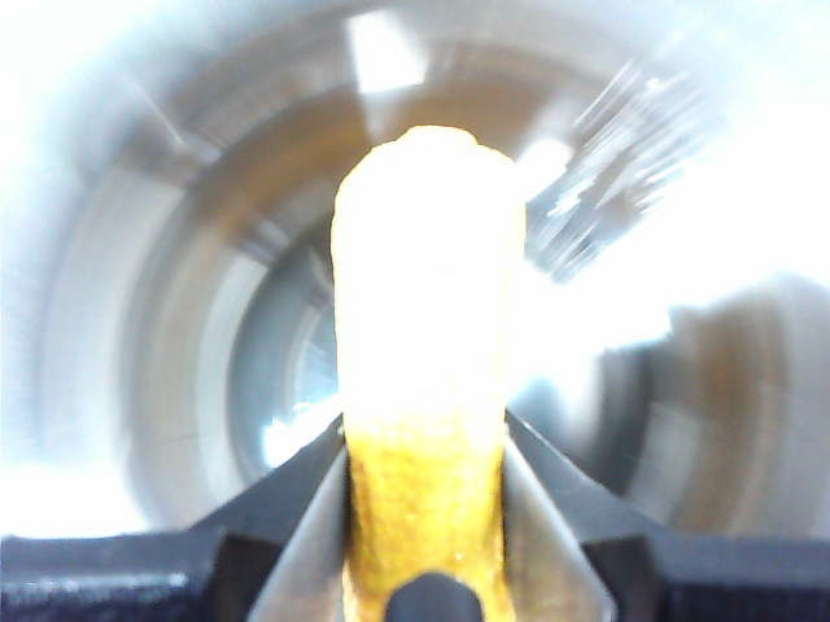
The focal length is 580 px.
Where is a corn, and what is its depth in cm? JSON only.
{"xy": [427, 351], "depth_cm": 10.0}
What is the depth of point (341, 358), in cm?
11.2
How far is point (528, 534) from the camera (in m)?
0.099
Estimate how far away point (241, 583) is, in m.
0.069
